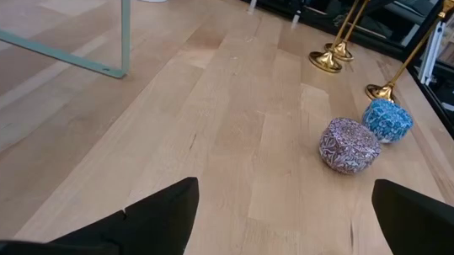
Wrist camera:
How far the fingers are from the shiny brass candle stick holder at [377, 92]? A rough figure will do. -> The gap is 45 centimeters.
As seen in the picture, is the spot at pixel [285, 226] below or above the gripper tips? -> The spot at pixel [285, 226] appears below the gripper tips in the picture.
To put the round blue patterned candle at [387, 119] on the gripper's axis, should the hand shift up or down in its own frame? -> Move down.
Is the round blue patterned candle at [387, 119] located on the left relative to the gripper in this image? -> No.
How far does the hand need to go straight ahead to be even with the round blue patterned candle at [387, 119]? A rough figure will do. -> Close to 26 centimeters.
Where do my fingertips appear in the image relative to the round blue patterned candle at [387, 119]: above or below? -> The fingertips appear below the round blue patterned candle at [387, 119] in the image.
